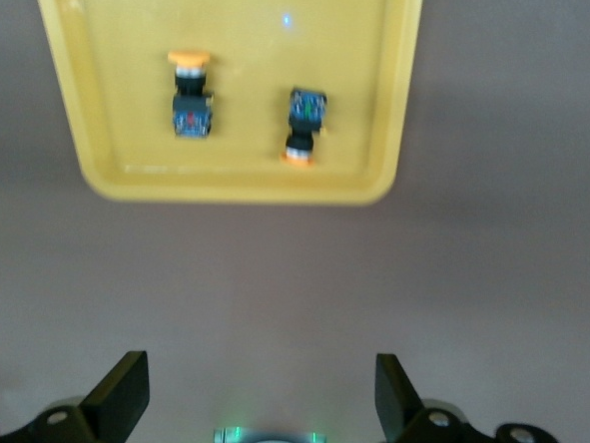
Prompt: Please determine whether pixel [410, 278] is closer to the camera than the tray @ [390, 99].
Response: no

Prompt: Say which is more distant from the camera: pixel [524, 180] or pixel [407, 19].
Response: pixel [524, 180]

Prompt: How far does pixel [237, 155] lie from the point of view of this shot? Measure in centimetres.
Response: 43.2

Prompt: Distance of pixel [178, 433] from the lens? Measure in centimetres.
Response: 65.6

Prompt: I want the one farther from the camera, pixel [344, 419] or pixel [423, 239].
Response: pixel [344, 419]

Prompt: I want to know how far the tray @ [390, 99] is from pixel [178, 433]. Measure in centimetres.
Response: 63.0

